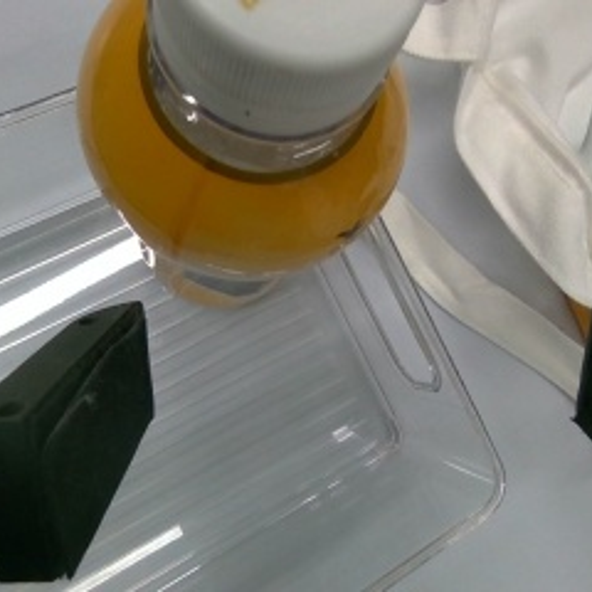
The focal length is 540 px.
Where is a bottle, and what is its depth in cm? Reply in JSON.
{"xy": [242, 117], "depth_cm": 6.7}
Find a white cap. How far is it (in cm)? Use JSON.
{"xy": [279, 62], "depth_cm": 5.6}
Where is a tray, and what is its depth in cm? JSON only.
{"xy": [316, 472], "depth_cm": 22.9}
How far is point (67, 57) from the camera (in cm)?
21.4
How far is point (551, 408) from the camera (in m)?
0.257
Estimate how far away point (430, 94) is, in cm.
25.0
